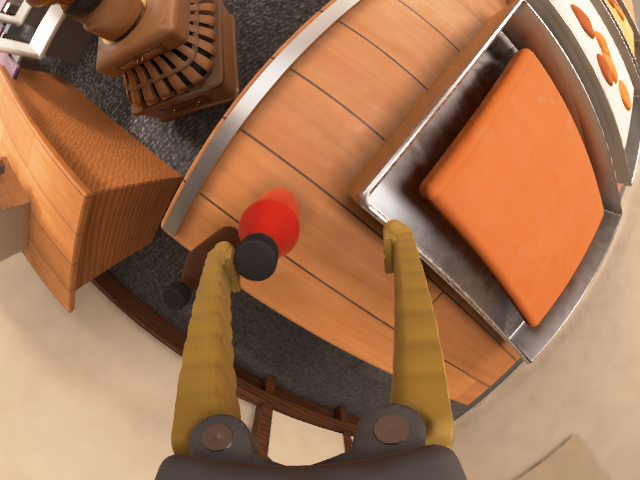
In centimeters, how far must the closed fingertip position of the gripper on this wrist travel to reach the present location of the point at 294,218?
4.5

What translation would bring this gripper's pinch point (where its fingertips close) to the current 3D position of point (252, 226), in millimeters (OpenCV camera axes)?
(-53, -22, -11)

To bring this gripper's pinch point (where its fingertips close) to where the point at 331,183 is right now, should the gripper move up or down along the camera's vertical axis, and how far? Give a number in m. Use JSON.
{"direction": "up", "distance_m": 0.108}

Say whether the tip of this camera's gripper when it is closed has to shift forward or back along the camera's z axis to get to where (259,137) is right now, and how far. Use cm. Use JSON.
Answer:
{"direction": "forward", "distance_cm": 15.6}

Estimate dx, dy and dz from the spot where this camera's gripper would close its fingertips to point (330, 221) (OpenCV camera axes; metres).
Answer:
(0.029, -0.043, 0.205)

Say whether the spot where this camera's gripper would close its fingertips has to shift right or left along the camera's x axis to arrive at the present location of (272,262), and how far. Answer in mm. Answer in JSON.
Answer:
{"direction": "left", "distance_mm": 25}

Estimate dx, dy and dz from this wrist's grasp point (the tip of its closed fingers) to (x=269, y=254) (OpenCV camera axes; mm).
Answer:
(-27, 1, -56)

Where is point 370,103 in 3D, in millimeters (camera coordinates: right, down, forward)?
(89, -240, 377)

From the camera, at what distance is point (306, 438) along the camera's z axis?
1.345 meters

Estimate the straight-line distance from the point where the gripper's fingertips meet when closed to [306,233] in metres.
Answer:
0.212

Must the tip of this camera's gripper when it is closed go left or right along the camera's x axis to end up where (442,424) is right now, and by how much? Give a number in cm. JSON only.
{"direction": "right", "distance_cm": 4.3}

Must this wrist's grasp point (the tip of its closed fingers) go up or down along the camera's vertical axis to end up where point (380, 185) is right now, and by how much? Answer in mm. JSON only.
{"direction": "up", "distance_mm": 106}

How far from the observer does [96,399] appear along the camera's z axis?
2.344 ft

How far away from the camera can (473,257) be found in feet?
1.524

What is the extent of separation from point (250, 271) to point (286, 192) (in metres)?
0.211

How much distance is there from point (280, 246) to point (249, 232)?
32 millimetres

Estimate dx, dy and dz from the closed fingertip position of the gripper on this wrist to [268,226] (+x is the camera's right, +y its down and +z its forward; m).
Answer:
(-0.037, -0.022, -0.013)

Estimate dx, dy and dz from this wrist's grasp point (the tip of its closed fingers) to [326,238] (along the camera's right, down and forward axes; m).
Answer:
(0.022, -0.012, 0.215)

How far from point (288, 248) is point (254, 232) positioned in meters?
0.053

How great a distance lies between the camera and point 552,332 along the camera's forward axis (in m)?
0.430
